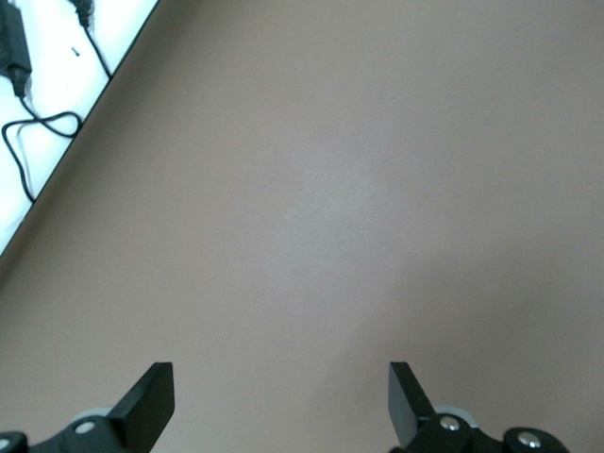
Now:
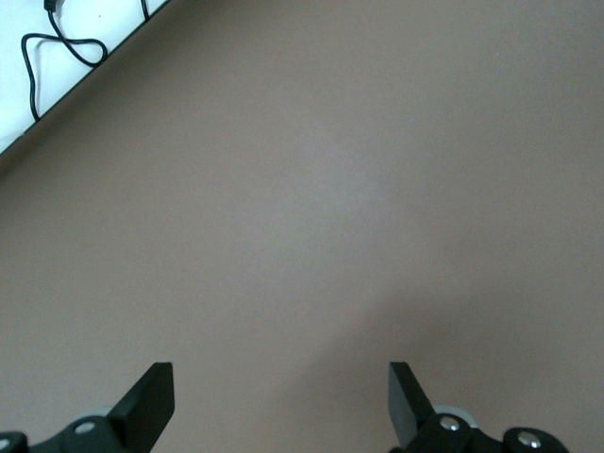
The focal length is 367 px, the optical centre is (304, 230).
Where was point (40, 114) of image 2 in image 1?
[34, 196]
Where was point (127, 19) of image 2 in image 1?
[93, 82]
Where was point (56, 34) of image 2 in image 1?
[31, 117]
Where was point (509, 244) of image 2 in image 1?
[524, 202]
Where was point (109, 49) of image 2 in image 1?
[83, 116]
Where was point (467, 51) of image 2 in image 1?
[428, 19]
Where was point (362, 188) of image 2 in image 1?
[358, 184]
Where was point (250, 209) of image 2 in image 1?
[253, 234]
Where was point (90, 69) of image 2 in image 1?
[69, 141]
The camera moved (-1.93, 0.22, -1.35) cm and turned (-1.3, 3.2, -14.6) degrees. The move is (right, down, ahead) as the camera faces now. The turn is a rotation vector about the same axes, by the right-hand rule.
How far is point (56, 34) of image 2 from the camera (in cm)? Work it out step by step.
Match in image 1: (31, 117)
Lens distortion: small
Without the rotation = (31, 117) rotated by (1.3, -3.2, 14.6) degrees = (36, 31)
Shift in x = 36 − 56 = -20 px
Pixels from centre = 36 − 304 = -268 px
Depth = (focal length × move right − pixels from centre × move ahead) / shift = (367 × (-1.93) − (-268) × (-1.35)) / (-20) = (-708.31 − 361.8) / (-20) = -1070.11 / (-20) = 53.5 cm
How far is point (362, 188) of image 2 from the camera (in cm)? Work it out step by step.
Match in image 1: (358, 184)
Lens distortion: small
Without the rotation = (358, 184) rotated by (1.3, -3.2, 14.6) degrees = (348, 188)
Shift in x = 348 − 362 = -14 px
Pixels from centre = 348 − 304 = 44 px
Depth = (focal length × move right − pixels from centre × move ahead) / shift = (367 × (-1.93) − 44 × (-1.35)) / (-14) = (-708.31 − (-59.4)) / (-14) = -648.91 / (-14) = 46.4 cm
